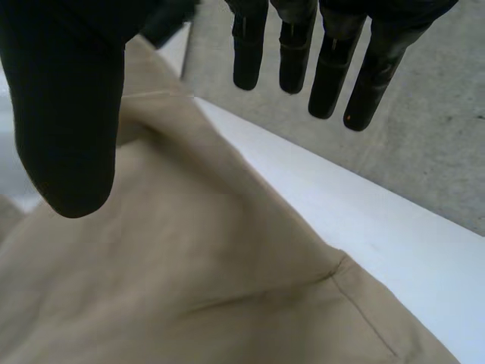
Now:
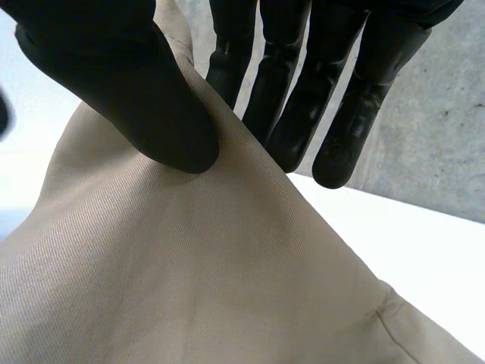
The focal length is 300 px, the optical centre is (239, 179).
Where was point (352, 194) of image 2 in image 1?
[345, 175]
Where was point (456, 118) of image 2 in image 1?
[457, 125]
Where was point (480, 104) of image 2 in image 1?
[480, 116]
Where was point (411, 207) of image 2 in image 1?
[396, 196]
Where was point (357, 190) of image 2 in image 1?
[352, 173]
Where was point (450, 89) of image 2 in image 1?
[459, 97]
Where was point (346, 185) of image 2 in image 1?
[345, 165]
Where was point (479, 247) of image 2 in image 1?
[442, 239]
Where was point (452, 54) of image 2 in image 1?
[469, 64]
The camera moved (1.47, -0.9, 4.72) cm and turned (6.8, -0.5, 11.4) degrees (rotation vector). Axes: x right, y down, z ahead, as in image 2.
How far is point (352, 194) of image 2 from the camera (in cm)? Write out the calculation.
Match in image 1: (345, 175)
Lens distortion: small
With the camera's turn undone = (345, 175) rotated by (-6.8, 0.5, -11.4) degrees = (349, 189)
Parallax in y = 189 − 194 = -5 px, too small to triangulate
Depth by eye ≈ 52.4 cm
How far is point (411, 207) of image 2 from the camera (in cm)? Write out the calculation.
Match in image 1: (396, 196)
Lens distortion: small
With the camera's turn undone = (396, 196) rotated by (-6.8, 0.5, -11.4) degrees = (404, 200)
Parallax in x = 404 − 411 = -7 px, too small to triangulate
Depth by eye ≈ 47.7 cm
